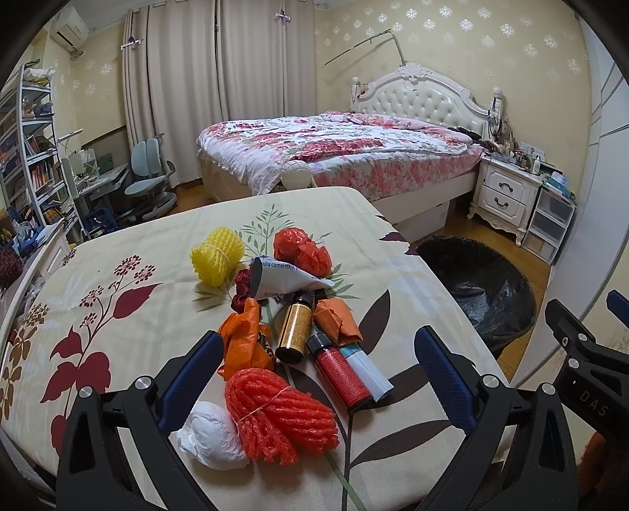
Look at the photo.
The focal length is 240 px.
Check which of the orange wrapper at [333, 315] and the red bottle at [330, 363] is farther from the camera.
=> The orange wrapper.
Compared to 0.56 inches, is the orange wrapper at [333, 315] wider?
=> Yes.
